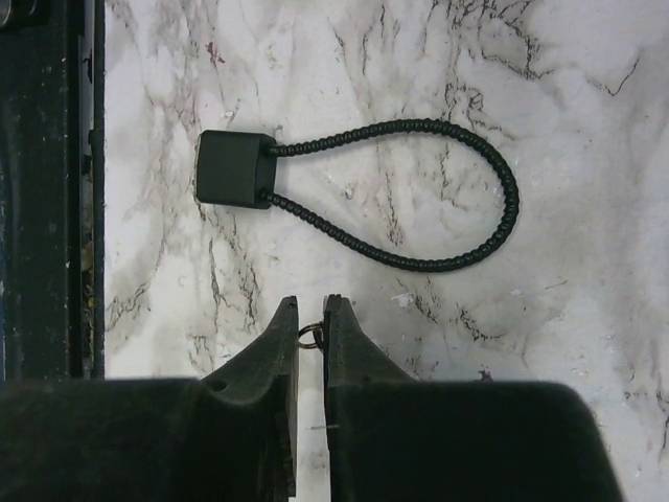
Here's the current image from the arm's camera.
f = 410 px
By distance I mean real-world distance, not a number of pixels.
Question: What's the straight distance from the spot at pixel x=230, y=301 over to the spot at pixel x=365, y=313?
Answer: approx. 7 cm

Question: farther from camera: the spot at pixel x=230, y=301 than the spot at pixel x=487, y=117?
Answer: yes

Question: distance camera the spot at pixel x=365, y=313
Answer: approx. 18 cm

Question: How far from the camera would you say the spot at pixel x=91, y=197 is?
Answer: approx. 24 cm

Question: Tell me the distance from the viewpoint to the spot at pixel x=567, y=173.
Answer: approx. 15 cm

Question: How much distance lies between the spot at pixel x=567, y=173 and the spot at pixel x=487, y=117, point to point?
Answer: approx. 4 cm

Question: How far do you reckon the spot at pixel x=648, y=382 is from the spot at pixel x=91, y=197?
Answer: approx. 29 cm

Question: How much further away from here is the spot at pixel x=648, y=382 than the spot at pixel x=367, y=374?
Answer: approx. 6 cm

